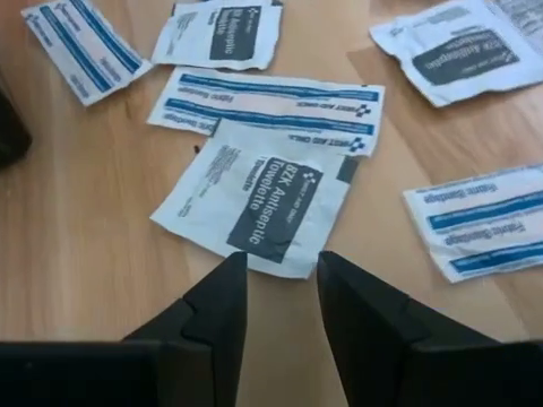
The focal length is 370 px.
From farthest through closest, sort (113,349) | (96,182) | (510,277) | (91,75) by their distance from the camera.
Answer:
(91,75)
(96,182)
(510,277)
(113,349)

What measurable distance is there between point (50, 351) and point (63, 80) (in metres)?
0.172

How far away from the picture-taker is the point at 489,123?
14.1cm

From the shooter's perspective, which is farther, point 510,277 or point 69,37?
point 69,37

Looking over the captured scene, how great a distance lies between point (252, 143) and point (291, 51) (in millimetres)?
53

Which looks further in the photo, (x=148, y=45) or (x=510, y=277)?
(x=148, y=45)

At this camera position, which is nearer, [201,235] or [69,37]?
[201,235]

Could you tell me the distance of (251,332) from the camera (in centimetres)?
11.0

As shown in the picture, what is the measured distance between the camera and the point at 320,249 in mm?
121

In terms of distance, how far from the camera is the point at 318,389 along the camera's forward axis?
0.102 m

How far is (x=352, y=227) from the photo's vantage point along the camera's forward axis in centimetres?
12.5

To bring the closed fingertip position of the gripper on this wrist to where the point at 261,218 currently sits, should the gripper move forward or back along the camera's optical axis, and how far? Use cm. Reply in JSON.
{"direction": "forward", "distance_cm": 1.8}

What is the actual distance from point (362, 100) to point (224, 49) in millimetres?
68

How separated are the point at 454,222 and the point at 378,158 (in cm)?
3.4

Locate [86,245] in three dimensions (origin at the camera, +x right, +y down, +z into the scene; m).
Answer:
(-0.066, 0.015, 0.127)

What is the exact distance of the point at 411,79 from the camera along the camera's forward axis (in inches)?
5.94

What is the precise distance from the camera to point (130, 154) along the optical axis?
0.145 metres

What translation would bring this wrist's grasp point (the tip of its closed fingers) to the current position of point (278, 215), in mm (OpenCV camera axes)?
(-2, -16, 18)

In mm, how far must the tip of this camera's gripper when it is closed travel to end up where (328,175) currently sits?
42

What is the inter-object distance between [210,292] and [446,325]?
0.045m

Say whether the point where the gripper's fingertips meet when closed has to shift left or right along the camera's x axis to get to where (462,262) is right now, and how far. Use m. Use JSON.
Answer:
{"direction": "right", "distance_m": 0.055}

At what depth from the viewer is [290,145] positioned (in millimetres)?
142

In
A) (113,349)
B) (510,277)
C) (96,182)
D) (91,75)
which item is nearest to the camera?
(113,349)

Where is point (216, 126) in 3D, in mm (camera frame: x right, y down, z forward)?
(-23, -32, 149)

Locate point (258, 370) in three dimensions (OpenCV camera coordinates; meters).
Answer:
(-0.004, 0.048, 0.106)

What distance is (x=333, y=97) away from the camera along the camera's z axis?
15.2cm

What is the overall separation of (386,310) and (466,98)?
11.3 cm
